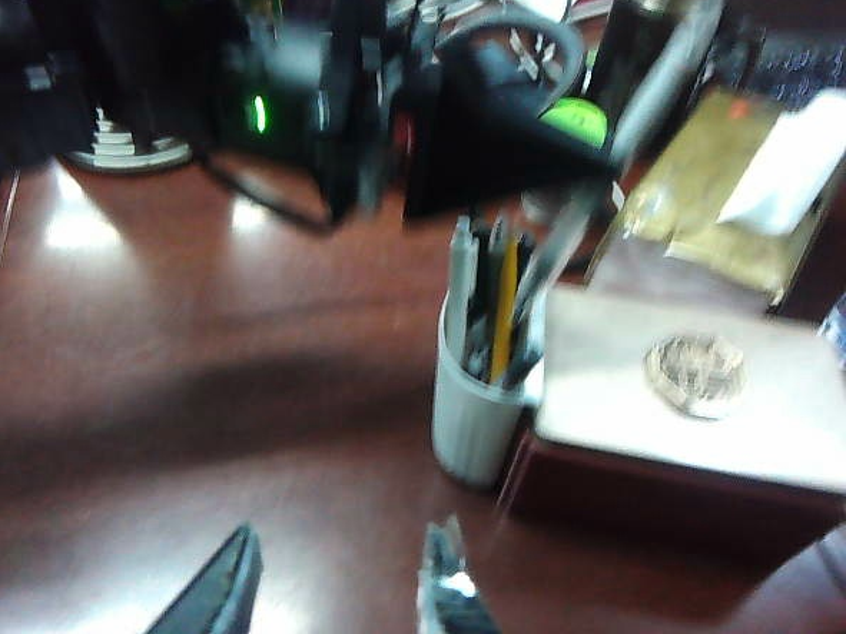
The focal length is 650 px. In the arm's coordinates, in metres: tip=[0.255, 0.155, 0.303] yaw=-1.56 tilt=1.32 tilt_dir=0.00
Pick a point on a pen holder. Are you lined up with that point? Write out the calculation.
Pen holder: at (478, 408)
Spot straight below the gripper: below the picture
Gap right in the picture ≈ 0.048 m
Gap up in the picture ≈ 0.138 m
Picture right, in the arm's axes = (cos(yaw), sin(yaw)) = (cos(-1.56), sin(-1.56)) = (0.011, -1.000)
Picture up, in the arm's axes = (-sin(yaw), cos(yaw)) = (1.000, 0.011)
Move = gap right × picture right + gap up × picture up = 0.048 × (0.011, -1.000) + 0.138 × (1.000, 0.011) = (0.139, -0.046) m
New position = tip + move = (0.255, 0.155) + (0.139, -0.046) = (0.394, 0.109) m
Distance to move = √(0.139² + (-0.046)²) = 0.146 m
Lined up (within 0.02 m)? 0.146 ≥ 0.02, so no
